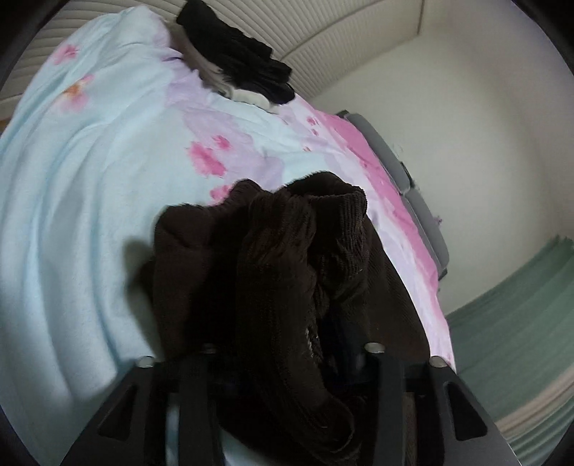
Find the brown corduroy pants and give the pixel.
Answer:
(273, 258)

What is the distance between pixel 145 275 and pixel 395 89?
8.778 feet

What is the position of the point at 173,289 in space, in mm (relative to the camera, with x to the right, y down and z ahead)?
(-48, 18, 82)

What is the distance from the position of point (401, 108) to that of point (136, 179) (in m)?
2.555

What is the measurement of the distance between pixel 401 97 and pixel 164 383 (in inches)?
105.23

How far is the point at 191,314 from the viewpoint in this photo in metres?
0.084

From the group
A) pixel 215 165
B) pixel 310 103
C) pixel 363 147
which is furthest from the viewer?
pixel 310 103

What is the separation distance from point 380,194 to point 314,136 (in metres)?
0.794

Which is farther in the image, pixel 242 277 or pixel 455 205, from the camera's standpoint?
pixel 455 205

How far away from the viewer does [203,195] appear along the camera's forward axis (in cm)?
15.4

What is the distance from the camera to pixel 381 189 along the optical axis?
1353mm

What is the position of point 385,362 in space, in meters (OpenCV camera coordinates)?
(0.033, 0.040, 0.063)

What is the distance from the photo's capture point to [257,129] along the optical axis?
331mm

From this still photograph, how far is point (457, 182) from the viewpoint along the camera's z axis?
1.787 m

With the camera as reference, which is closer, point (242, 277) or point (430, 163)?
point (242, 277)

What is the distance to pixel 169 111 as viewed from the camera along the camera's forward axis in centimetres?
18.4

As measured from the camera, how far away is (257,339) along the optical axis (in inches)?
2.67

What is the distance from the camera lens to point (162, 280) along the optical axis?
8.2cm
